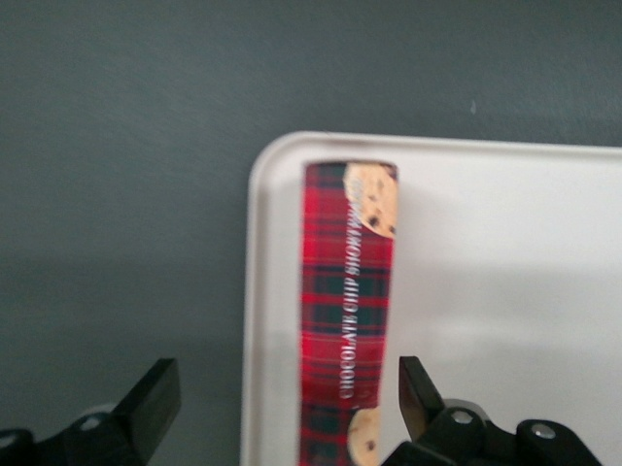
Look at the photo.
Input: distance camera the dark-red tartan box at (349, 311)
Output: Around 14.1 cm.
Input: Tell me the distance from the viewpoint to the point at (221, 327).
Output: Around 23.9 cm.
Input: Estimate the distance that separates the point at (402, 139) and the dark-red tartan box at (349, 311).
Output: Around 12.5 cm.
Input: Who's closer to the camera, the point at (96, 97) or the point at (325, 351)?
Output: The point at (325, 351).
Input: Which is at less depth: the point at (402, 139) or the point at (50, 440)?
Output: The point at (50, 440).
